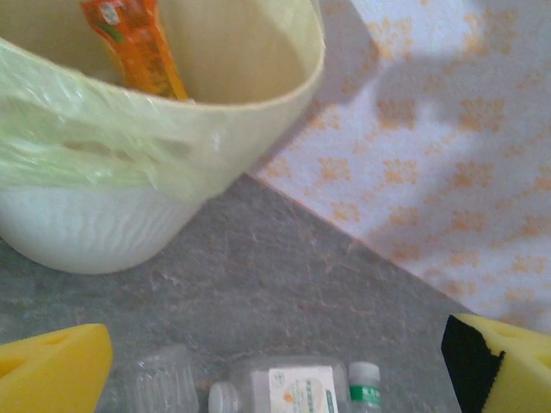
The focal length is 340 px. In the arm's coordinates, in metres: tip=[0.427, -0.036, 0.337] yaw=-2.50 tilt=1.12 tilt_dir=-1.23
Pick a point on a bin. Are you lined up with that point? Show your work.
Bin: at (172, 129)
Where the gripper would land, going straight down: (103, 400)
Offset right in the image ≈ -0.034 m, ignoring height (the point only appears right of the landing spot because of the viewpoint)
Offset up in the image ≈ 0.095 m
Image right, in the arm's axes = (cos(yaw), sin(yaw)) = (cos(-2.50), sin(-2.50)) = (-0.801, -0.598)
Image up, in the arm's axes = (-sin(yaw), cos(yaw)) = (0.598, -0.801)
Move = offset right × image right + offset up × image up = -0.034 × (-0.801, -0.598) + 0.095 × (0.598, -0.801) = (0.084, -0.056) m
Goal = tip + move = (0.427, -0.036) + (0.084, -0.056) = (0.511, -0.092) m
Length of the move = √(0.084² + (-0.056)²) = 0.101 m
Lined up (within 0.02 m)? 0.101 ≥ 0.02, so no
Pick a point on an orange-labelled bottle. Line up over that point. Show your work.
Orange-labelled bottle: at (133, 43)
Where the gripper would land, going straight down: (103, 400)
Offset right in the image ≈ -0.072 m, ignoring height (the point only appears right of the landing spot because of the viewpoint)
Offset up in the image ≈ 0.268 m
Image right, in the arm's axes = (cos(yaw), sin(yaw)) = (cos(-2.50), sin(-2.50)) = (-0.801, -0.598)
Image up, in the arm's axes = (-sin(yaw), cos(yaw)) = (0.598, -0.801)
Move = offset right × image right + offset up × image up = -0.072 × (-0.801, -0.598) + 0.268 × (0.598, -0.801) = (0.218, -0.172) m
Goal = tip + move = (0.427, -0.036) + (0.218, -0.172) = (0.645, -0.208) m
Length of the move = √(0.218² + (-0.172)²) = 0.278 m
Lined up to begin with (within 0.02 m)? 0.278 ≥ 0.02, so no
